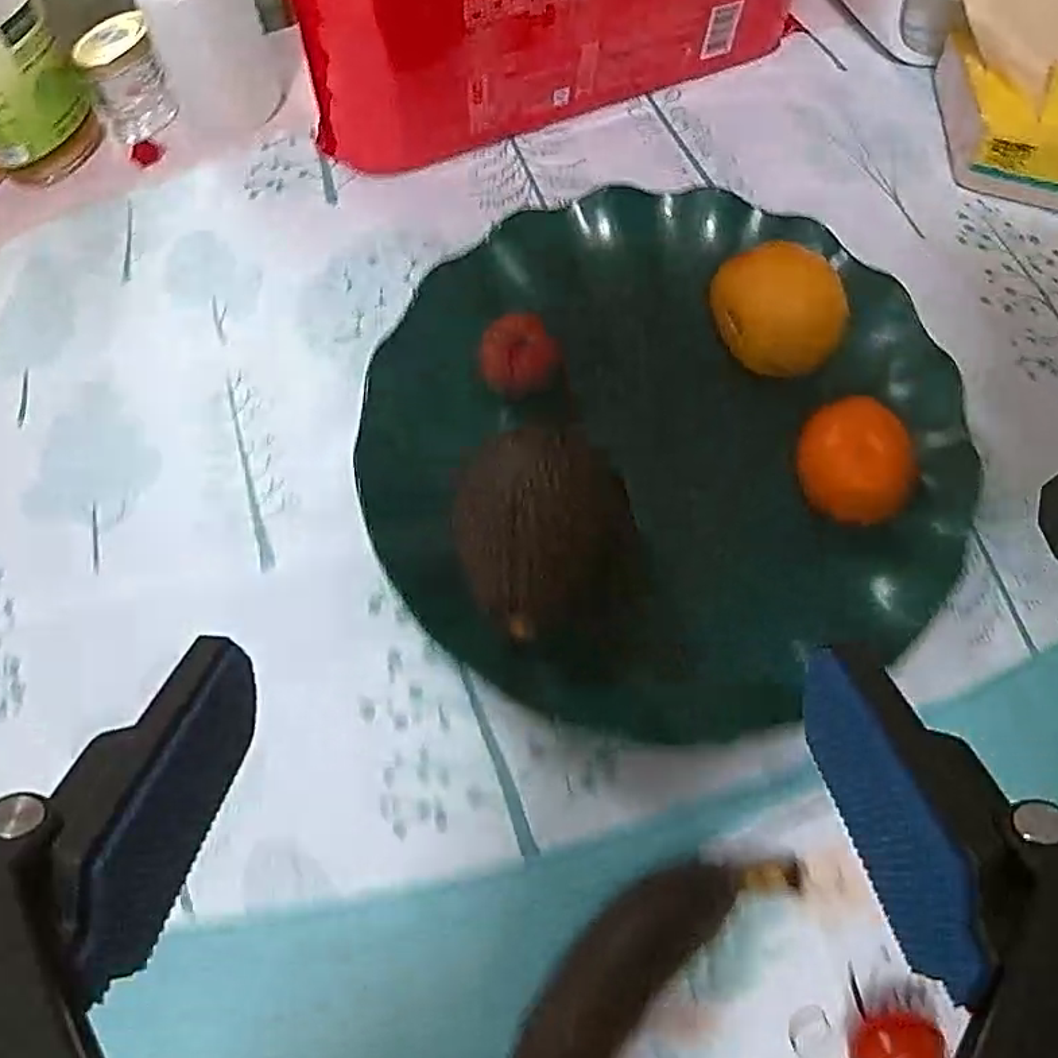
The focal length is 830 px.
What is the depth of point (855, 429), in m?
0.283
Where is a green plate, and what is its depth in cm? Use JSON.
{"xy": [752, 580], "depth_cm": 29.4}
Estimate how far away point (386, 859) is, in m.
0.257
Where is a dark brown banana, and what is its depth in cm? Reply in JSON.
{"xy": [655, 926], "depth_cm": 21.9}
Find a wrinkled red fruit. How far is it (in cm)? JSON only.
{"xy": [520, 361], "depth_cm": 32.0}
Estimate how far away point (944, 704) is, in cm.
26.9
